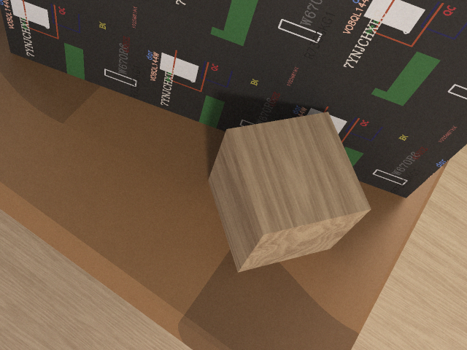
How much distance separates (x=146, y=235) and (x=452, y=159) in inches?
40.39

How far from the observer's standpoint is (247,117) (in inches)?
9.04

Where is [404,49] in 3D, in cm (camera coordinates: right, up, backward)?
(5.4, 3.9, -17.6)

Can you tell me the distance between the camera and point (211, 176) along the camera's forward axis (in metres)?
0.23

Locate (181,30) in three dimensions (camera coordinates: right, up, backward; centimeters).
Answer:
(-1.8, 5.1, -19.8)

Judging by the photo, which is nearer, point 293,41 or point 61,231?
point 293,41

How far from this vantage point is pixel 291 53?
19.1 centimetres

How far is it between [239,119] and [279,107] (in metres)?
0.02

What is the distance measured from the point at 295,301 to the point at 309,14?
10.6 cm

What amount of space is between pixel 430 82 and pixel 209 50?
0.08 metres

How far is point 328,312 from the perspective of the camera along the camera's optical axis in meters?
0.22

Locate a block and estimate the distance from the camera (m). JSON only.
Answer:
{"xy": [284, 189], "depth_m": 0.190}

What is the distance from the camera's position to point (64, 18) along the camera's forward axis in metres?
0.21

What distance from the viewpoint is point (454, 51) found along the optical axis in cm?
17.1

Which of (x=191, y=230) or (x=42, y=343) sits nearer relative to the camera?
(x=191, y=230)

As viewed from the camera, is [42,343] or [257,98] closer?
[257,98]

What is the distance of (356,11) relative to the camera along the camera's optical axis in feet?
0.55

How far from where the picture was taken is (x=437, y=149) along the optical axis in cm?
21.2
